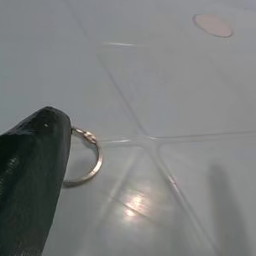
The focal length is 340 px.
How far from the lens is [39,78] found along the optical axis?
23.9 cm

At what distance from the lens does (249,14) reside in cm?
43.1

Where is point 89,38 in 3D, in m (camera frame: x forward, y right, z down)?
(0.290, -0.033, -0.077)

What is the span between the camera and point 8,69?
0.777 ft

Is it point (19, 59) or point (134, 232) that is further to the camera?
point (19, 59)

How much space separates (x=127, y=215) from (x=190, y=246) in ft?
0.120

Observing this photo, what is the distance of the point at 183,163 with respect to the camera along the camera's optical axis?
218mm

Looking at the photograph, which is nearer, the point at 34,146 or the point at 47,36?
the point at 34,146

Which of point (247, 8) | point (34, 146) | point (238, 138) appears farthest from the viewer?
point (247, 8)

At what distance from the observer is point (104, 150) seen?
20.8cm

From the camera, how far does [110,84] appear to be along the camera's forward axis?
25.3 centimetres

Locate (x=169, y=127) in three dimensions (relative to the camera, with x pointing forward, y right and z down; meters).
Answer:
(0.238, 0.029, 0.000)

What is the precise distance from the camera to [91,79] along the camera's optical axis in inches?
9.94

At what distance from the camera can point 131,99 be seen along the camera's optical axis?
0.248m

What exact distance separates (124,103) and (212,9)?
0.234 meters

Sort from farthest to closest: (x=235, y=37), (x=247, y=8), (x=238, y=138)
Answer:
(x=247, y=8) > (x=235, y=37) > (x=238, y=138)

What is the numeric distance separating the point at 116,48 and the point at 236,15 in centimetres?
20.7

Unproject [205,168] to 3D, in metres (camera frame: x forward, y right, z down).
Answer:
(0.218, 0.049, 0.026)

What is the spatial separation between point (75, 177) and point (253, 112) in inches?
6.42

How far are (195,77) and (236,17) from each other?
0.172 metres

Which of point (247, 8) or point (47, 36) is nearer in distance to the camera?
point (47, 36)

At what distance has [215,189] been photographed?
0.685ft

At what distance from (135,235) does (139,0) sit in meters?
0.277
